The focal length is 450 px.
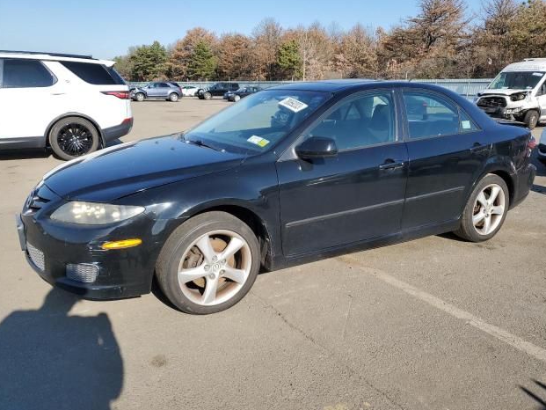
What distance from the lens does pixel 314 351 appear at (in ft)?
8.99

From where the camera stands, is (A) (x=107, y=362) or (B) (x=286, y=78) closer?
(A) (x=107, y=362)

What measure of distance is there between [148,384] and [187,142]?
2.07m

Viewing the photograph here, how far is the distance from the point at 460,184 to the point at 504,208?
2.70 ft

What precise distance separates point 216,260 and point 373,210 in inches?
54.2

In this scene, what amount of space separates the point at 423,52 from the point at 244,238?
49943mm

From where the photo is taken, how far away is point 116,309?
3.21 meters

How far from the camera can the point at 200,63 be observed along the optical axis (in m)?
69.7

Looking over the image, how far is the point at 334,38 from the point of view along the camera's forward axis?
79883 millimetres

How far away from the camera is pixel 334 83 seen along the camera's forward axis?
4.08 meters

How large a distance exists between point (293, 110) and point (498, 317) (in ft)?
7.22

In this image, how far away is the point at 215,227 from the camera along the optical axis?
3033 millimetres

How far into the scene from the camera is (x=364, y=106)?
3.77m

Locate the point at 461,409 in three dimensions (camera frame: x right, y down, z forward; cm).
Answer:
(96, 104, 227)

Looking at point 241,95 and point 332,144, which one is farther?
point 241,95

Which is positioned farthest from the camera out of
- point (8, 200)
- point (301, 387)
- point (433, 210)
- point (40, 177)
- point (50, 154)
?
point (50, 154)

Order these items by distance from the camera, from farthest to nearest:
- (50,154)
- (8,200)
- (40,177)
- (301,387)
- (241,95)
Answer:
(241,95) → (50,154) → (40,177) → (8,200) → (301,387)

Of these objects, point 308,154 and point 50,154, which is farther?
point 50,154

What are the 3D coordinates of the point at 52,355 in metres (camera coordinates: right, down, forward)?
(-1.32, 0.90, 2.68)

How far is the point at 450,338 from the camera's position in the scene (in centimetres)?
290

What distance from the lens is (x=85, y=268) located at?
111 inches

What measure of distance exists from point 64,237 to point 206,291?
979mm

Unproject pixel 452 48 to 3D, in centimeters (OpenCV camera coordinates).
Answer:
(1821, -1585, 4529)
